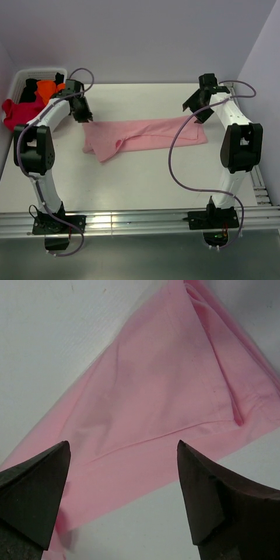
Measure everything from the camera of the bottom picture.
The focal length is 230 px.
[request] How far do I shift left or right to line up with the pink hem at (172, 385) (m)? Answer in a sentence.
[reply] The left-right offset of the pink hem at (172, 385) with respect to the end effector is 0.046 metres right.
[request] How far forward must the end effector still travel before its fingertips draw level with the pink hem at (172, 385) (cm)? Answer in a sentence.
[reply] Along the gripper's pointing direction, the pink hem at (172, 385) lies ahead of the fingertips by 8.7 centimetres.
